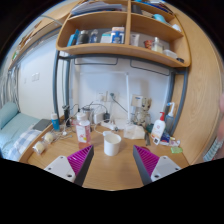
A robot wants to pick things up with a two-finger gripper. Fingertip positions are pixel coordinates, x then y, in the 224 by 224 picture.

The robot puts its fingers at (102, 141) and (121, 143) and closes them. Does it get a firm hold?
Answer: Yes

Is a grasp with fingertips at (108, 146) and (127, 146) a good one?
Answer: No

